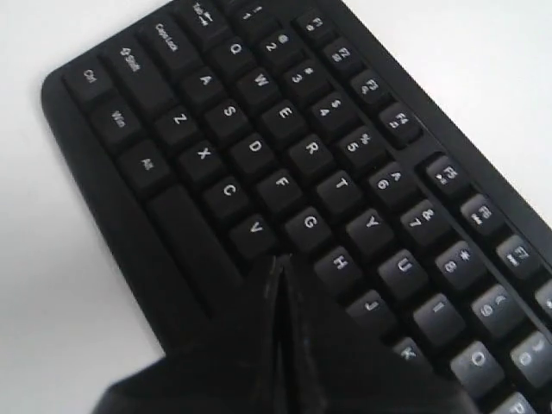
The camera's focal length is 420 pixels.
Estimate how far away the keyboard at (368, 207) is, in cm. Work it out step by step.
Real size ~ 17.3 cm
Opposite edges: (90, 207), (529, 207)
Size in the image = 529 - 90 = 439 px
Depth = focal length * real size / size in the image = 420 * 17.3 / 439 = 16.6 cm
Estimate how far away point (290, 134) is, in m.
0.174
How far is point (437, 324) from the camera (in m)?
0.150
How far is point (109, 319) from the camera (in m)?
0.171
